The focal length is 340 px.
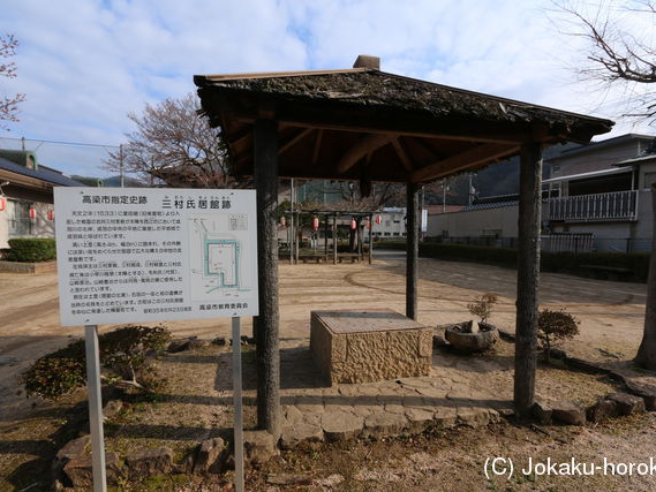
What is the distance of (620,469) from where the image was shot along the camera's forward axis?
9.78ft

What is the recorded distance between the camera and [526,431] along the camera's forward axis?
11.6 feet

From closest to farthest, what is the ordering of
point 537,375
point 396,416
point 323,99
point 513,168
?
1. point 323,99
2. point 396,416
3. point 537,375
4. point 513,168

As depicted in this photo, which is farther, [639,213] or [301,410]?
[639,213]

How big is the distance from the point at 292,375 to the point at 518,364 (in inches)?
110

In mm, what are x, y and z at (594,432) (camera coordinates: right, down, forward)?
(2774, 1942, 3509)

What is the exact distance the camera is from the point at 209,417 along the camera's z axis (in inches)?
142

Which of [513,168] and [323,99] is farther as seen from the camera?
[513,168]

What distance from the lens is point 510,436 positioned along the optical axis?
11.3 ft

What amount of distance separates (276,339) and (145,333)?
176 cm

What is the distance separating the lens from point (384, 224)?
2398 inches

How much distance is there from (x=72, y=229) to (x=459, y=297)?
10646 mm

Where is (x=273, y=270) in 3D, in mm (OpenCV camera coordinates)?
(-502, 223, 3163)

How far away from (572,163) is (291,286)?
24.7 m

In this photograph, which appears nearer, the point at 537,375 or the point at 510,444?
the point at 510,444

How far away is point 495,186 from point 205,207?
7398 centimetres

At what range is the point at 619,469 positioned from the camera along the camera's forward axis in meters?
2.98

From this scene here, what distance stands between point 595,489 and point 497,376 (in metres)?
1.94

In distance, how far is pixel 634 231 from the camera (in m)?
16.8

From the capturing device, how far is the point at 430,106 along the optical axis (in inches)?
124

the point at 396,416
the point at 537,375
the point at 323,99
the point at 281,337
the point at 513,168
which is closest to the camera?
the point at 323,99

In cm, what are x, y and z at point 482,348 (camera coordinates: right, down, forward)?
(246, 163, 539)

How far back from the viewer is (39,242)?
599 inches
